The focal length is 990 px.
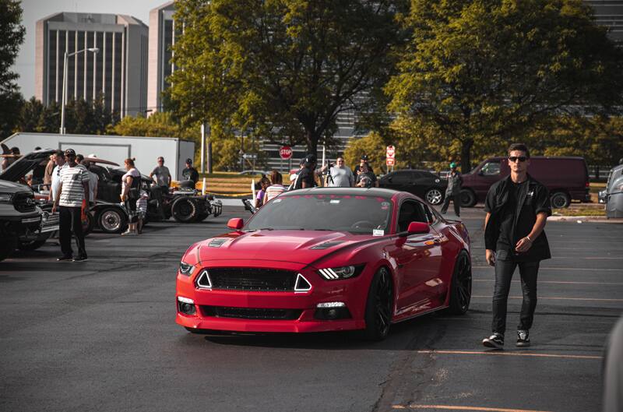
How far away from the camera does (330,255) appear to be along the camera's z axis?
8.27 m

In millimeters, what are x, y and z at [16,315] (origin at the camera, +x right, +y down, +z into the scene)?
(-2999, 1117, 10078)

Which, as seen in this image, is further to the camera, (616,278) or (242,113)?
(242,113)

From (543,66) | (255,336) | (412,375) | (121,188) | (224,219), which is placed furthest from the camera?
(543,66)

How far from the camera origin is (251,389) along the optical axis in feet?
21.4

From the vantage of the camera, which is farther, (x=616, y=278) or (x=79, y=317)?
(x=616, y=278)

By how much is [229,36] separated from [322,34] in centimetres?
469

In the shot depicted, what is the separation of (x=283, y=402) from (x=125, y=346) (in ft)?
8.14

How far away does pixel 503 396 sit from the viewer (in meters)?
6.38

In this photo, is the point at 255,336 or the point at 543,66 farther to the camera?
the point at 543,66

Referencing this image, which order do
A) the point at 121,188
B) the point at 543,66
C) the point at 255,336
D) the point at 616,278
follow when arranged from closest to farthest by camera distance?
the point at 255,336 → the point at 616,278 → the point at 121,188 → the point at 543,66

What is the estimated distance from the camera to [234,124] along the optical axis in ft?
161

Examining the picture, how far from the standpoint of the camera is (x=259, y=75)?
49406 mm

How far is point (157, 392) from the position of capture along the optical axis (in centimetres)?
644

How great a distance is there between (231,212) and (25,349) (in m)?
26.4

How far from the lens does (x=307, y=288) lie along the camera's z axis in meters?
8.06

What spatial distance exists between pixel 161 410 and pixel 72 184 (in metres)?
10.4

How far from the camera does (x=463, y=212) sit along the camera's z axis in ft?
122

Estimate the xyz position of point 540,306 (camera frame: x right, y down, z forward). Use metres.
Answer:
(2.57, 1.13, 11.09)

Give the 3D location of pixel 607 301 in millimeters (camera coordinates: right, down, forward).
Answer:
(3422, 1109, 11469)

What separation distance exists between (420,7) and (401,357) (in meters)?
45.4

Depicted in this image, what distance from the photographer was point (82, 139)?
42.6 m

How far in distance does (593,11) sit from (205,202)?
34543mm
